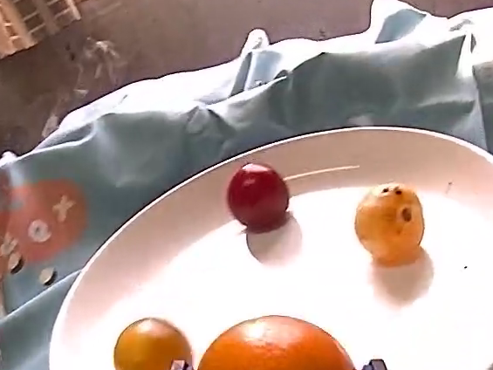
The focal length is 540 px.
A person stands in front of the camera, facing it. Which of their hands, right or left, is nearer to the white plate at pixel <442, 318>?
left

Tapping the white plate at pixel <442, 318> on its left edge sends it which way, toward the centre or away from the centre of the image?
away from the centre

